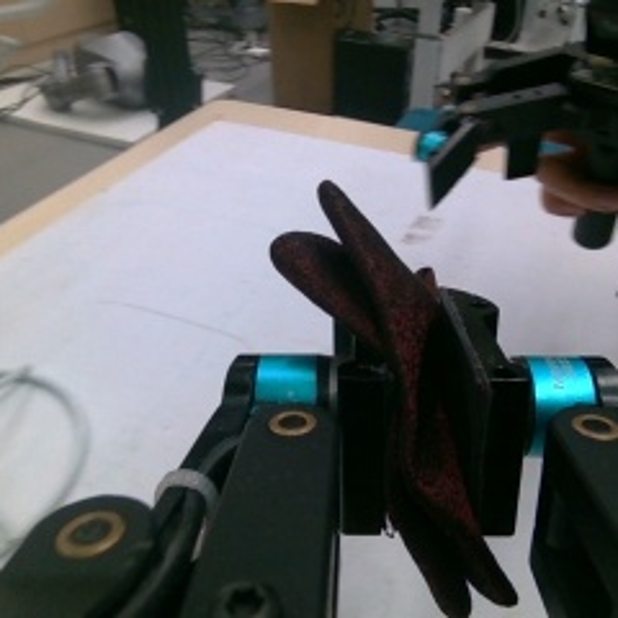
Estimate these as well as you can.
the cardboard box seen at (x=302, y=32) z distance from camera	2194 mm.
